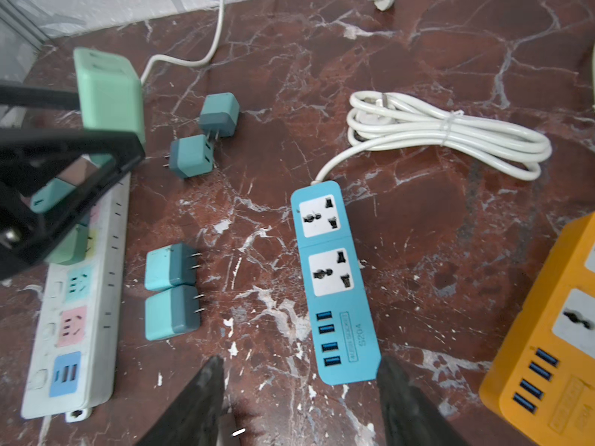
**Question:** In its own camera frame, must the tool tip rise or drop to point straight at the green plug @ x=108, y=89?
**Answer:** up

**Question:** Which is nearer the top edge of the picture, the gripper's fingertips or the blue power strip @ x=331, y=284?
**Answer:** the blue power strip @ x=331, y=284

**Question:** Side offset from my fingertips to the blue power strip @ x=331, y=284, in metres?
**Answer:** right: 0.027

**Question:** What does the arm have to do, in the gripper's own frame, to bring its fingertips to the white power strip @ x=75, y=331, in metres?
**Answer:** left: 0.233, then down: 0.124, then forward: 0.124

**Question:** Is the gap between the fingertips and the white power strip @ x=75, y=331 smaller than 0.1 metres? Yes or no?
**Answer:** no

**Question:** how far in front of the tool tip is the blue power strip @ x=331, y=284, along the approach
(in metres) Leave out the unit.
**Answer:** 0.109

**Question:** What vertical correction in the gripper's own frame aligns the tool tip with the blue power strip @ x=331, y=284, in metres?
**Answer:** down: 0.052

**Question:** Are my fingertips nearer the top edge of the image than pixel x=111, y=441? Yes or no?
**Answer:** yes

